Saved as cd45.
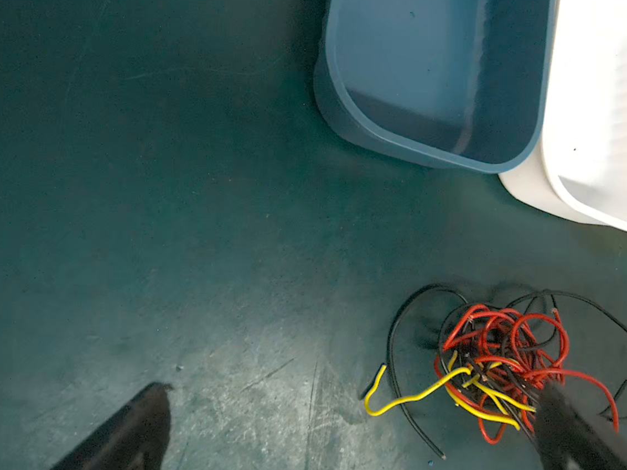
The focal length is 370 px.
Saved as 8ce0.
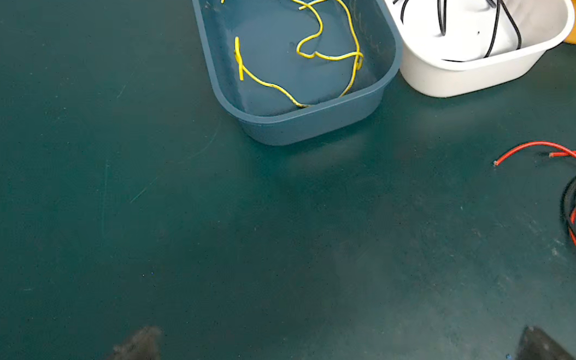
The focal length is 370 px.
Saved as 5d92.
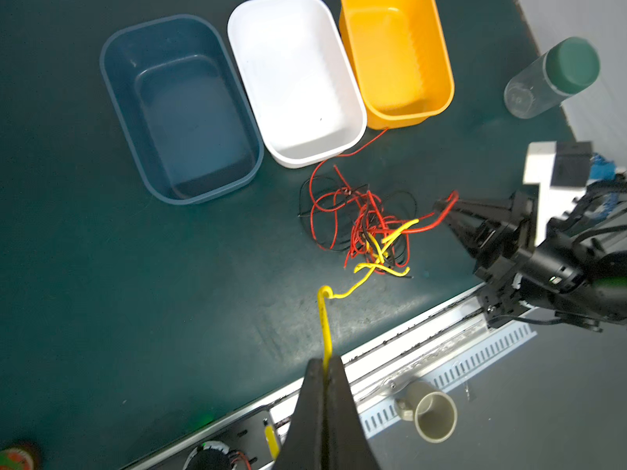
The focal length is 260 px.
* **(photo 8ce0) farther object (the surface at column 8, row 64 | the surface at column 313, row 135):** The surface at column 8, row 64.
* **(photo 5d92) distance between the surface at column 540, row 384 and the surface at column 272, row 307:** 501 millimetres.
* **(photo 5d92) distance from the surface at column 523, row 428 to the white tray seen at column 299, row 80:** 695 millimetres.
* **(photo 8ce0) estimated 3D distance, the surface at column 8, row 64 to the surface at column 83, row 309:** 275 millimetres.
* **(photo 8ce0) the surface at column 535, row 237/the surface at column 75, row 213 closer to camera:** The surface at column 535, row 237.
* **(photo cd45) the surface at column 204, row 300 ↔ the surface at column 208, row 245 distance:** 32 millimetres.
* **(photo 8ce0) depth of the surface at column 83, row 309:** 323 millimetres.
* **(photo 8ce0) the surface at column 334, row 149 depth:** 343 millimetres.
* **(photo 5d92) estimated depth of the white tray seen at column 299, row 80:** 457 millimetres.
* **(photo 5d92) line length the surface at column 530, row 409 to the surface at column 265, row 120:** 665 millimetres.
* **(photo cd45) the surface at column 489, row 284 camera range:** 311 millimetres.
